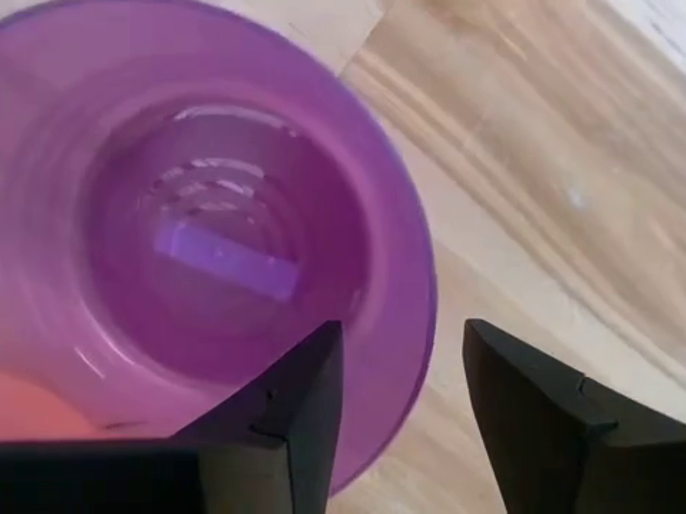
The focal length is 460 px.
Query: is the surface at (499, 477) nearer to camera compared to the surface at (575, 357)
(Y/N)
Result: Y
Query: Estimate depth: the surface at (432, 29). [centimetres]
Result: around 12.7 cm
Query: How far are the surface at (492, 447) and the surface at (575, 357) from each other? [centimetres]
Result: around 7.4 cm
